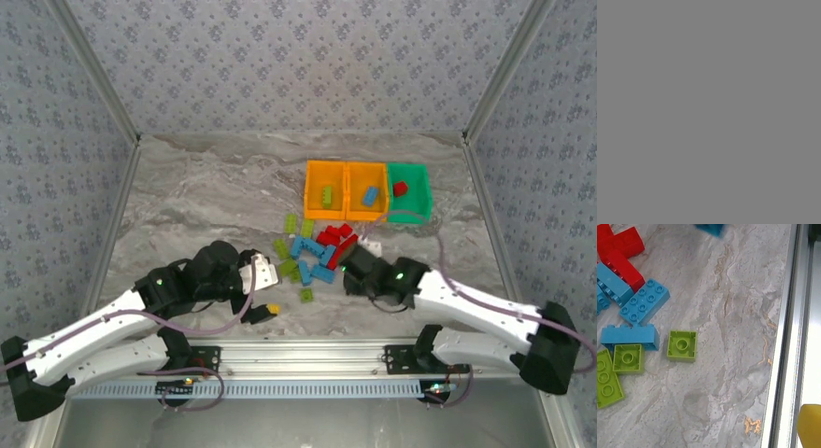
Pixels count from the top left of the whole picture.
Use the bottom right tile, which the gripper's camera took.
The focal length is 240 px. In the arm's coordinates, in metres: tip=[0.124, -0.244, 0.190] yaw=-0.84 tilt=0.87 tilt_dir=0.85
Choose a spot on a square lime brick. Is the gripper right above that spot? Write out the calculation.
Square lime brick: pixel (681, 345)
Going straight down, the gripper lands at: (702, 427)
Offset right in the image ~ -0.020 m
Offset up in the image ~ 0.089 m
Image right, in the arm's axes = (cos(yaw), sin(yaw)) = (cos(-0.84), sin(-0.84)) = (0.667, -0.745)
Image up, in the arm's axes = (-sin(yaw), cos(yaw)) = (0.745, 0.667)
Move = offset right * image right + offset up * image up = -0.020 * (0.667, -0.745) + 0.089 * (0.745, 0.667) = (0.053, 0.074) m
Target = tip + move = (0.124, -0.244) + (0.053, 0.074) = (0.177, -0.170) m
Length of the move = sqrt(0.053**2 + 0.074**2) = 0.091 m
Lined up (within 0.02 m)? 0.091 >= 0.02, so no
